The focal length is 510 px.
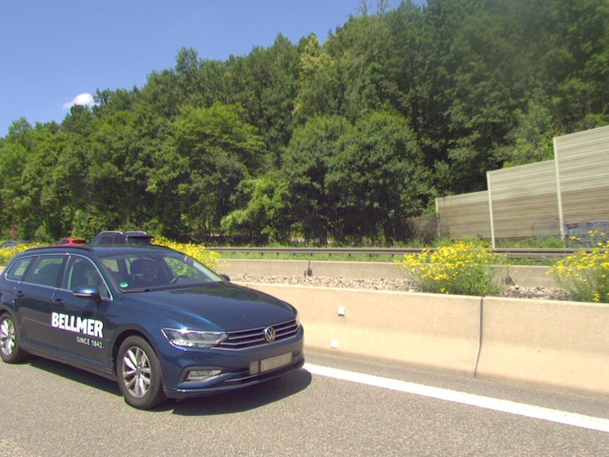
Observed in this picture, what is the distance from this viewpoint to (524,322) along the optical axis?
535 centimetres

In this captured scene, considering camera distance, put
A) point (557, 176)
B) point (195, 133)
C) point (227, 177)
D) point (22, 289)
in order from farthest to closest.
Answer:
point (195, 133) > point (227, 177) > point (557, 176) > point (22, 289)

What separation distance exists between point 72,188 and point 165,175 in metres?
16.7

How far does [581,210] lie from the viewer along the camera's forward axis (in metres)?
24.5

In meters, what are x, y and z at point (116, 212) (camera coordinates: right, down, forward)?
(-18.36, -1.54, 49.16)

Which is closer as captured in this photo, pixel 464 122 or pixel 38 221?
pixel 464 122

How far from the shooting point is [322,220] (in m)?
35.9

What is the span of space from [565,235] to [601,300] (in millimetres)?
21472

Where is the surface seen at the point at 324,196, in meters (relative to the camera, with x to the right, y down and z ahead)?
(1.28, -2.07, 34.69)

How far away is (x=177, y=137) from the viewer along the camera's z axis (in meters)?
40.6

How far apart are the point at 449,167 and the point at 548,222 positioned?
21563 millimetres

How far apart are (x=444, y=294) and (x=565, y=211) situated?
72.4ft

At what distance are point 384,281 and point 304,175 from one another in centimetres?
2578

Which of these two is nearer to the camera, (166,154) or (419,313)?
(419,313)

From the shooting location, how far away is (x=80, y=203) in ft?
175

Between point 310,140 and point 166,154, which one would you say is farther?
point 166,154

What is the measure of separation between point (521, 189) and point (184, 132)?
83.3ft

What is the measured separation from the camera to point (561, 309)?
17.0 feet

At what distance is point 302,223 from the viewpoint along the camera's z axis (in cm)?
3407

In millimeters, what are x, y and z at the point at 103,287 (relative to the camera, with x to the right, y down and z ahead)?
(-2277, 646, 5672)

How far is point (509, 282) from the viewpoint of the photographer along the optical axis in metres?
7.10

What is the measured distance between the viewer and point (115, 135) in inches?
1871

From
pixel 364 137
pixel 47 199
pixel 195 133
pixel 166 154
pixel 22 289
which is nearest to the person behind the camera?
pixel 22 289
